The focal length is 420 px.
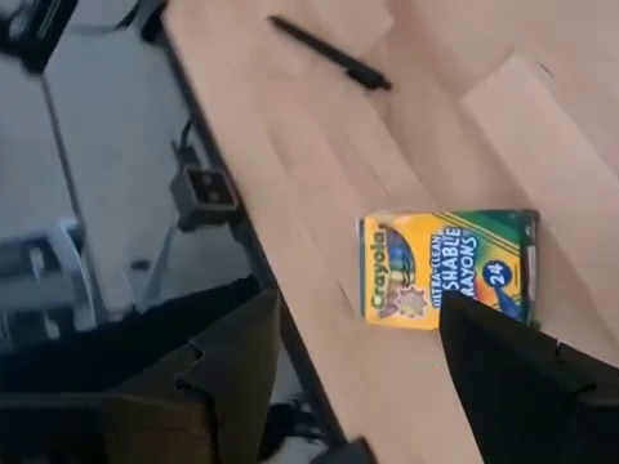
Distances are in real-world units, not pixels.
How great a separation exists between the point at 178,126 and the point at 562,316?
39.1 cm

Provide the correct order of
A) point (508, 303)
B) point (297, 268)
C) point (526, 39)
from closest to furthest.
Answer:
point (508, 303), point (526, 39), point (297, 268)

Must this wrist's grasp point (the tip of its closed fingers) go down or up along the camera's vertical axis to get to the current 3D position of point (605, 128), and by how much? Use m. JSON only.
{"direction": "up", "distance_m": 0.076}

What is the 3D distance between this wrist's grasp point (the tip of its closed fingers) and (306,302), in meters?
0.238

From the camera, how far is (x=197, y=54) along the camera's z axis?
43.8cm

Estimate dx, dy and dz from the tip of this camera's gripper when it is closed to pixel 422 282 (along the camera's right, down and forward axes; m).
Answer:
(0.055, 0.012, 0.147)

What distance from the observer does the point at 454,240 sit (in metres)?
0.244

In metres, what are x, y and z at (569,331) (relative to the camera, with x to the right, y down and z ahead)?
(0.146, 0.056, 0.227)

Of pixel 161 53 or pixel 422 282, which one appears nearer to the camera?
pixel 422 282

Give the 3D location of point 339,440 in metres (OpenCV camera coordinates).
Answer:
(0.024, 0.160, 0.319)

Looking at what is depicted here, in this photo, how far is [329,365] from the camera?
327mm

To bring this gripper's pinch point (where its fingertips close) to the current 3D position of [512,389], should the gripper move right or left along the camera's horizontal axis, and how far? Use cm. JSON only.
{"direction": "right", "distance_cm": 2.2}

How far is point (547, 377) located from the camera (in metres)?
0.063

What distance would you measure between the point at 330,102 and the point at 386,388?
221 millimetres

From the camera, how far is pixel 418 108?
0.287 m

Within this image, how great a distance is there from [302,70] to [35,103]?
9.942ft

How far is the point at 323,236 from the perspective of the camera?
33.3 cm

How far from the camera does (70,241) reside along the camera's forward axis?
4.374 ft

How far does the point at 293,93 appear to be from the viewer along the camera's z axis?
0.356 m

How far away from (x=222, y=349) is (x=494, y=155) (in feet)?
0.769

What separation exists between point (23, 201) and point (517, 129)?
320.7 centimetres

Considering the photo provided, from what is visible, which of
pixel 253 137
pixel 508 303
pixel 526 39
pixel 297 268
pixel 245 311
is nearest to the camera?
pixel 245 311

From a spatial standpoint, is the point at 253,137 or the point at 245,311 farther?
the point at 253,137

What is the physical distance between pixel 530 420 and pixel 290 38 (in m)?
0.356

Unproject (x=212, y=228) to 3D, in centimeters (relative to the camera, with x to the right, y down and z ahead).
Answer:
(-9.1, -0.3, 39.7)

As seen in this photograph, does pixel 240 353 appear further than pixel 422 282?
No

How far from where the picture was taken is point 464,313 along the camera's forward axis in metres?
0.090
